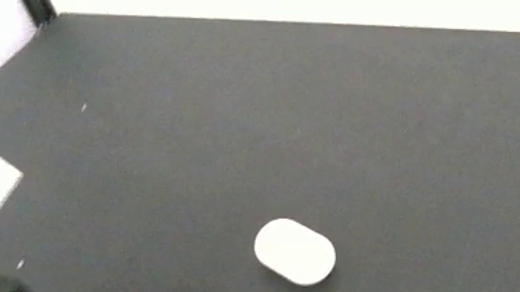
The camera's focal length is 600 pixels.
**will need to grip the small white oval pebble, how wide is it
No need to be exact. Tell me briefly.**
The estimated width of the small white oval pebble is 4 centimeters.

